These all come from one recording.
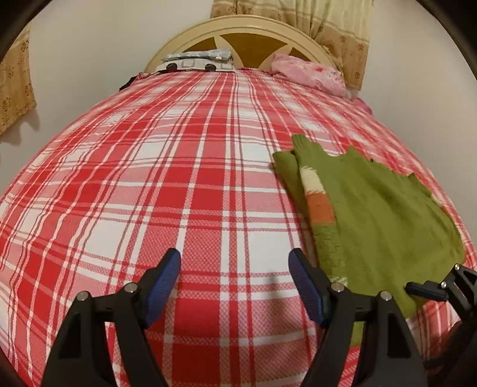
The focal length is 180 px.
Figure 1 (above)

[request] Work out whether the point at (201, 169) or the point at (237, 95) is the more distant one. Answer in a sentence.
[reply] I think the point at (237, 95).
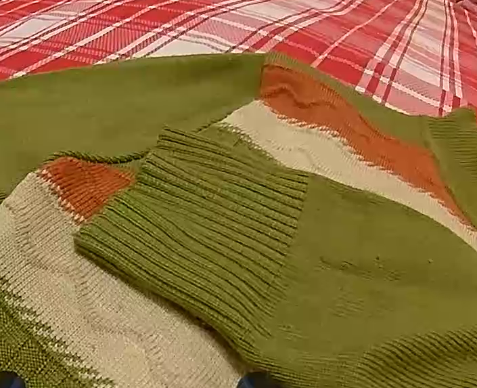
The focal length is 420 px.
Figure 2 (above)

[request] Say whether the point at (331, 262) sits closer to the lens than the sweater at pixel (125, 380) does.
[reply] no
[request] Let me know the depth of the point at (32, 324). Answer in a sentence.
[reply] That's 4 inches.
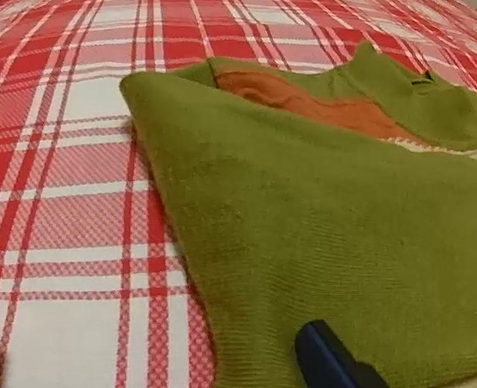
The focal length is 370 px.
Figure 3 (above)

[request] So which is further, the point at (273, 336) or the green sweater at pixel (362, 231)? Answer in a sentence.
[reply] The more distant is the green sweater at pixel (362, 231).
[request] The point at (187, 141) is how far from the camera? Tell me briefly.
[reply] Roughly 6 inches.
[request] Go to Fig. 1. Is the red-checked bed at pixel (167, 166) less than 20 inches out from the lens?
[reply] yes
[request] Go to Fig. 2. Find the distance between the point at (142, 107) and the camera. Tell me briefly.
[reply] Around 8 inches.
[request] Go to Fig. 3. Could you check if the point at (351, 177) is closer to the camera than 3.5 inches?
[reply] no
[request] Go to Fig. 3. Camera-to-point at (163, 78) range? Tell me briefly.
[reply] 7 inches or so.
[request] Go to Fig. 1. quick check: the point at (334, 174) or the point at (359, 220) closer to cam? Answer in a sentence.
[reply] The point at (359, 220) is closer.
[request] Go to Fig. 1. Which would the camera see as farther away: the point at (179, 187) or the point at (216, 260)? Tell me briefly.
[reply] The point at (179, 187), I'd say.
